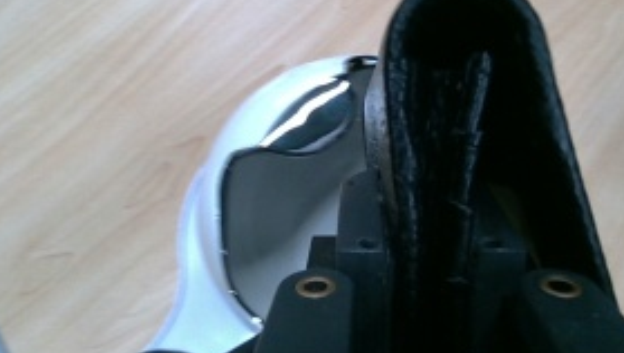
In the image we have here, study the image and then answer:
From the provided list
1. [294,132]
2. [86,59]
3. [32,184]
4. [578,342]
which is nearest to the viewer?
[578,342]

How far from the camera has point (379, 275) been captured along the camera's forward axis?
7.8cm

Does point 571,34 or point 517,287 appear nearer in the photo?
point 517,287

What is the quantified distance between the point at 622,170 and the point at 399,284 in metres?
0.281

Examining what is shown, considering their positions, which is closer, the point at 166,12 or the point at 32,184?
the point at 32,184

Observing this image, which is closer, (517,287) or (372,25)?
(517,287)

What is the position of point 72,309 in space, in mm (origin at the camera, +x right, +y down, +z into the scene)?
(-127, 72, 271)

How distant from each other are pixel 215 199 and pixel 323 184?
1.55 inches

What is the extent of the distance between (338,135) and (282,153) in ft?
0.070

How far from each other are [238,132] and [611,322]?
14.3cm

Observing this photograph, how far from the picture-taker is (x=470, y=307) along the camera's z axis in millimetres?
76

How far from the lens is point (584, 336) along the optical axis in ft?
0.191

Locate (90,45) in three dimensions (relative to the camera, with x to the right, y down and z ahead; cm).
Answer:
(-14.4, -8.6, 33.3)

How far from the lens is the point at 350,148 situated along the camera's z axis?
0.181 m

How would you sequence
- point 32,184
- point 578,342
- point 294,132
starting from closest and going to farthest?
point 578,342 < point 294,132 < point 32,184

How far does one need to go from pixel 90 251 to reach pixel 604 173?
0.312 metres

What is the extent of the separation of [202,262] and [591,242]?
21.5cm

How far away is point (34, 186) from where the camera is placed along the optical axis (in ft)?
0.975

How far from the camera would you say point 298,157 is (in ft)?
0.583

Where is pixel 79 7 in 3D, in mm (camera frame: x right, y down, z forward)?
(-156, -114, 344)

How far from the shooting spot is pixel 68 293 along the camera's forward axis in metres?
0.274

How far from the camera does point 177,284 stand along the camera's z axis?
0.273 m

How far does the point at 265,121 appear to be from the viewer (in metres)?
0.178
